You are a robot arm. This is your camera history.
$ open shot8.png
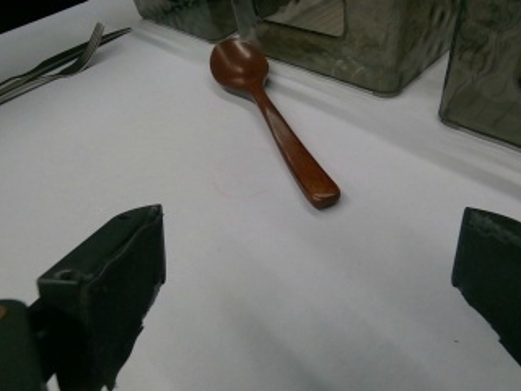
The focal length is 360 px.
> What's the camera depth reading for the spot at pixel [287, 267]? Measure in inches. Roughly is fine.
6in.
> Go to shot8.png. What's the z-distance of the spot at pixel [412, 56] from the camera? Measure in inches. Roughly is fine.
8in.
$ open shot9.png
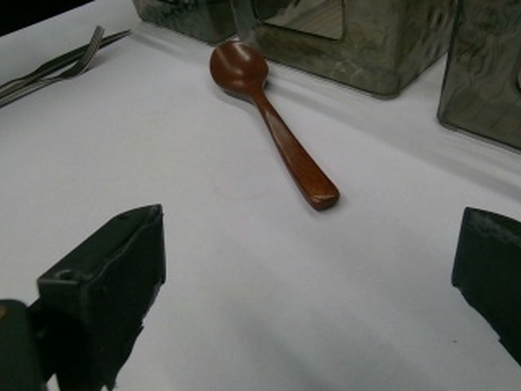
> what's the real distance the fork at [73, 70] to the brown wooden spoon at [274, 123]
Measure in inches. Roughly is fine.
10in.
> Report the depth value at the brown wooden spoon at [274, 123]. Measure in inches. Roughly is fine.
8in.
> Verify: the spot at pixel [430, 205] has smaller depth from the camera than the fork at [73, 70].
Yes.
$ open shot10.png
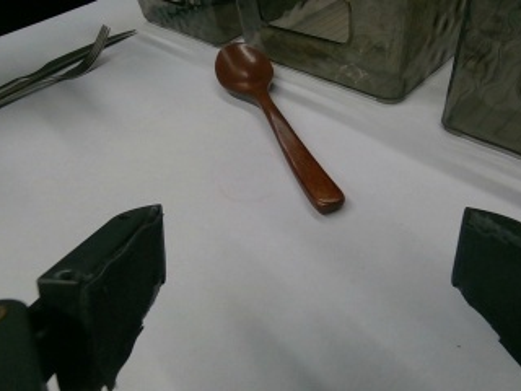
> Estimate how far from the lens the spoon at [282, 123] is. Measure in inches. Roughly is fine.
9in.
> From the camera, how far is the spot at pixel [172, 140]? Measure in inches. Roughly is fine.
9in.
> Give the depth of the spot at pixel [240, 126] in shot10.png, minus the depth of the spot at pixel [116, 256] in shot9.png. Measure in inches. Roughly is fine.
7in.
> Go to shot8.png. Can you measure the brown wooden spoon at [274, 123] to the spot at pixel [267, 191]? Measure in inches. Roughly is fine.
2in.
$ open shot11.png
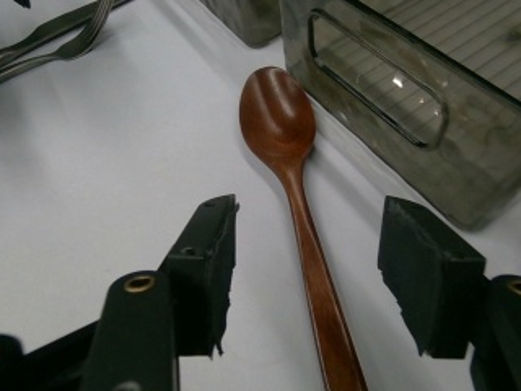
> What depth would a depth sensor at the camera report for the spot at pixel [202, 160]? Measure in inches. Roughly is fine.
8in.
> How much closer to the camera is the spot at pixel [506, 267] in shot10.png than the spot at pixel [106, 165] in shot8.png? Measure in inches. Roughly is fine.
6in.
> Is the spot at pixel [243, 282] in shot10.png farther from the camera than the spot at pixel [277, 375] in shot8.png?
Yes.
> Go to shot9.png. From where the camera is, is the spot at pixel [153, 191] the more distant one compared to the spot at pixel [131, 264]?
Yes.
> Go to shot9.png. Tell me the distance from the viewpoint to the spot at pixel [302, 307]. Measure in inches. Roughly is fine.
6in.
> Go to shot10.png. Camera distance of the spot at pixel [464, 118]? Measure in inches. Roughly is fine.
7in.
